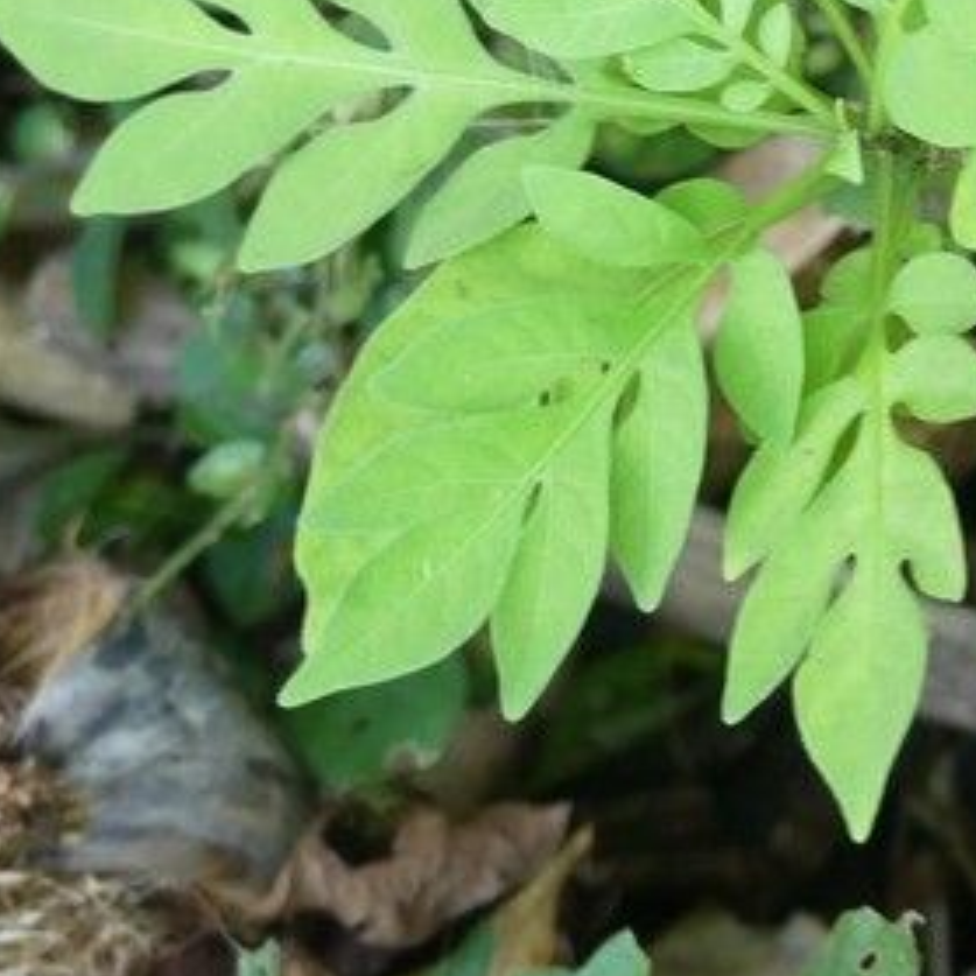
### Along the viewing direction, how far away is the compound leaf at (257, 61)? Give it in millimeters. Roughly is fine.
It's about 559mm away.

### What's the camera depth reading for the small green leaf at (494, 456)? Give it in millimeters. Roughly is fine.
Depth: 532mm.

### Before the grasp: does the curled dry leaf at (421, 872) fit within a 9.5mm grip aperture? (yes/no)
no

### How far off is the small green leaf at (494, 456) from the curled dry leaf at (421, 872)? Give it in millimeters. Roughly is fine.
roughly 194mm

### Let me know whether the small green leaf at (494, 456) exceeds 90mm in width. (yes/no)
no

